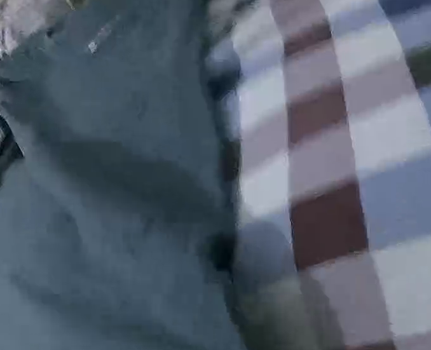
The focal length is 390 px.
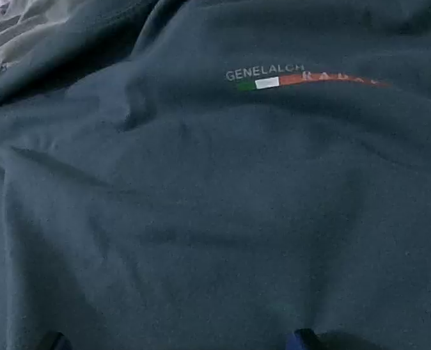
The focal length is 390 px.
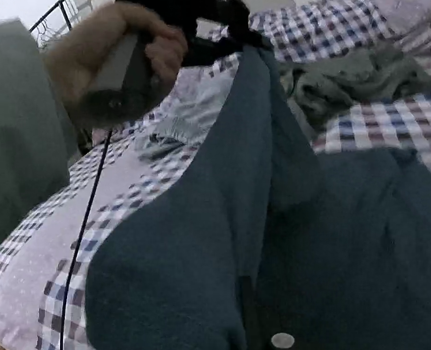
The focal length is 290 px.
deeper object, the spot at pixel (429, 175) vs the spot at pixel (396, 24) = The spot at pixel (396, 24)
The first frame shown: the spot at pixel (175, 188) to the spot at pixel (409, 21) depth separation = 0.039 metres
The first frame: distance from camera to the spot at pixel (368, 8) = 0.157 metres
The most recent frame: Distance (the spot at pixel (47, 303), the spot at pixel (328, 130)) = 0.554 metres
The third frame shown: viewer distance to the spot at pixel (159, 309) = 0.073 metres
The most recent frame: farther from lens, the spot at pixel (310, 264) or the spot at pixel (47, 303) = The spot at pixel (47, 303)
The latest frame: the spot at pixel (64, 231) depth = 0.519 metres
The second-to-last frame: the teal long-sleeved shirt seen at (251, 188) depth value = 0.156 metres
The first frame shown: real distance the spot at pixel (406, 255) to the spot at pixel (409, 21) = 0.099 metres
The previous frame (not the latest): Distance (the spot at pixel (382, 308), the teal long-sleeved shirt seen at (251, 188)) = 0.070 metres
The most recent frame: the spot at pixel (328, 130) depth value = 0.475 metres
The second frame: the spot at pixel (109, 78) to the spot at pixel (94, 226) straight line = 0.113 metres
